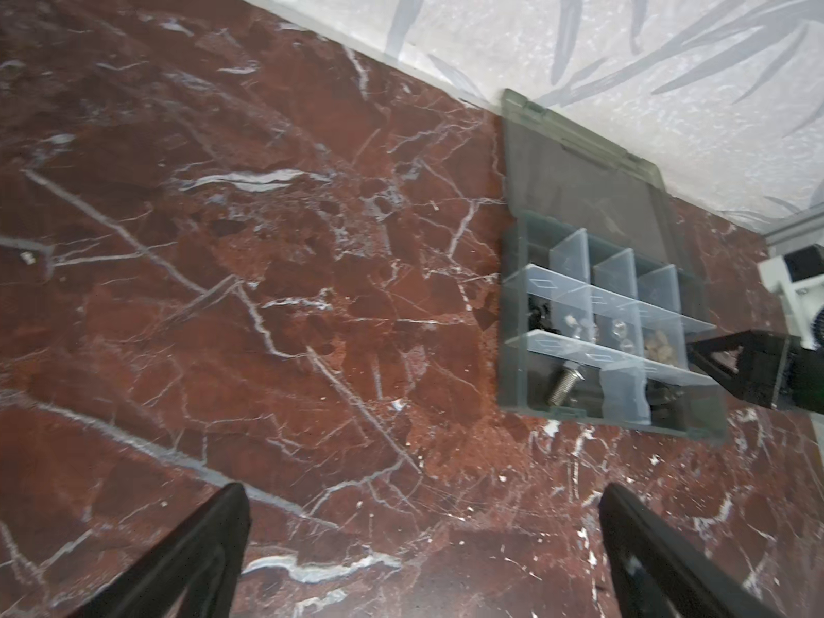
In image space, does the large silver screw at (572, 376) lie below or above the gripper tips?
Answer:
above
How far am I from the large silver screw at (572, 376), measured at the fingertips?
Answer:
320 millimetres
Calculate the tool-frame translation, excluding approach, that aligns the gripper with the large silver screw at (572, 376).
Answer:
right 159 millimetres, down 141 millimetres
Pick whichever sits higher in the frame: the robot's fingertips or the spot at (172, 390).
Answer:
the spot at (172, 390)
